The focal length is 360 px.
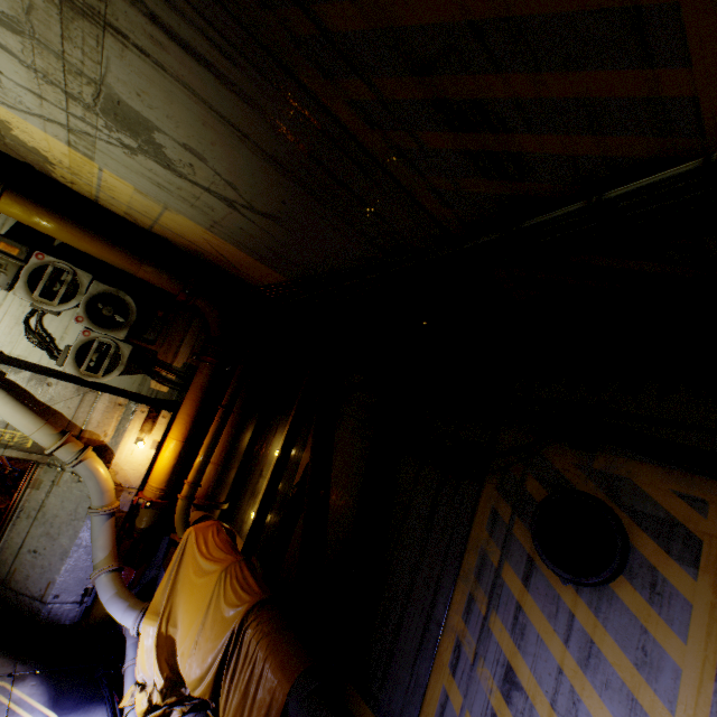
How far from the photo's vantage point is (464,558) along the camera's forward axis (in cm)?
416

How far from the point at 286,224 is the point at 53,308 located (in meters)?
4.35

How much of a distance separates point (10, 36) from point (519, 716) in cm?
754

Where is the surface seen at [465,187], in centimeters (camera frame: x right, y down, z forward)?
(88, -141, 296)

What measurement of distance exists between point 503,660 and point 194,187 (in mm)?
6318

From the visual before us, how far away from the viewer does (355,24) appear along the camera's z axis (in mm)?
2047

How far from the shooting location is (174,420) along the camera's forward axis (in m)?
7.69

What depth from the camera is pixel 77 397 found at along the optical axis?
6.42m

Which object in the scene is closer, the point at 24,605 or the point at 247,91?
the point at 247,91

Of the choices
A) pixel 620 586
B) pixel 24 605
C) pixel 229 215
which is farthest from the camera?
pixel 24 605

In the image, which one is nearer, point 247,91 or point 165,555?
point 247,91

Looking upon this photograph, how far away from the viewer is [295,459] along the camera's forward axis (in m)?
7.39

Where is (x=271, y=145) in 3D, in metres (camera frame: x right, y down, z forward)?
(-0.80, -1.96, 3.29)

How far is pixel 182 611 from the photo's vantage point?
5.63 metres

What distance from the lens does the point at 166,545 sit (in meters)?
7.77

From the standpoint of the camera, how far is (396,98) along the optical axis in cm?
240

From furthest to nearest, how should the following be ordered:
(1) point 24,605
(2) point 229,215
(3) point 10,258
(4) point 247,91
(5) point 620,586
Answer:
(1) point 24,605 → (3) point 10,258 → (2) point 229,215 → (5) point 620,586 → (4) point 247,91

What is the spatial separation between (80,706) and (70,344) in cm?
557

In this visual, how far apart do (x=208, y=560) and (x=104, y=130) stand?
19.8ft

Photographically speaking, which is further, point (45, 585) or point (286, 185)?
point (45, 585)

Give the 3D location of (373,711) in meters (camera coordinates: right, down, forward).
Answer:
(0.18, 4.19, 4.25)

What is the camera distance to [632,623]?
2975 millimetres

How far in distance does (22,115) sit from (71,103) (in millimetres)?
1240
